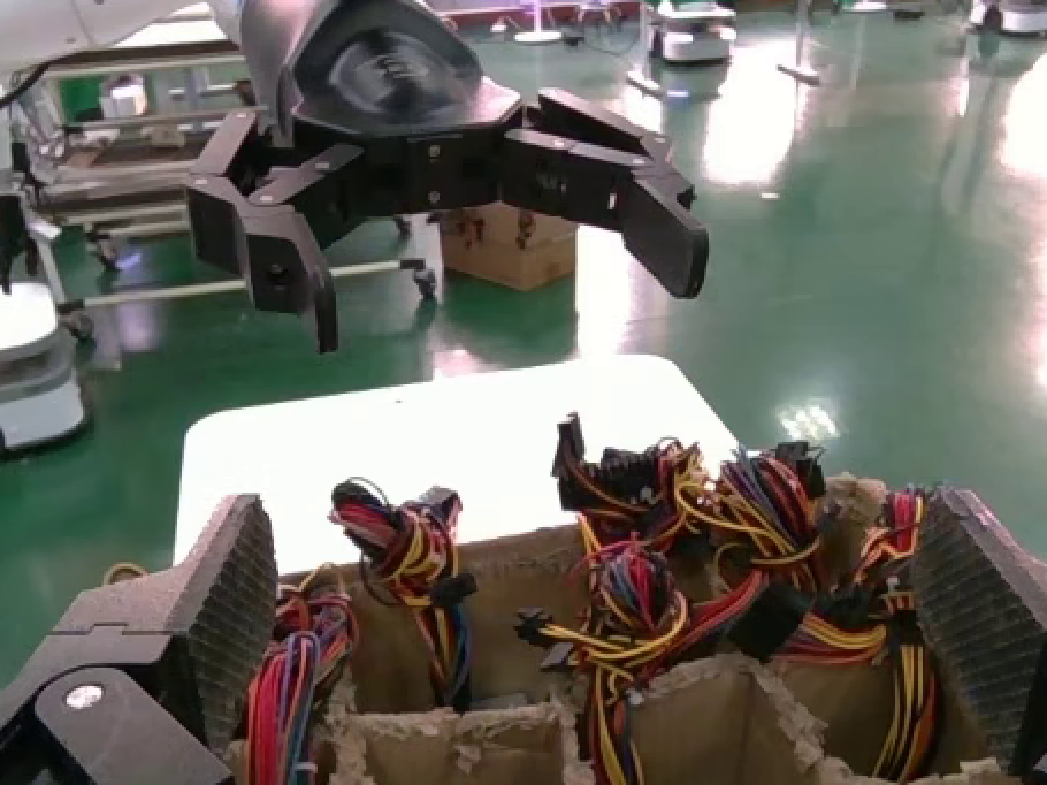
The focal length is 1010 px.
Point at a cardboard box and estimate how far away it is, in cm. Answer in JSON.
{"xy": [514, 249], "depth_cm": 320.4}
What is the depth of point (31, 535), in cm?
227.7
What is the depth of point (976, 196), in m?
3.95
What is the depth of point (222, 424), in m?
1.15
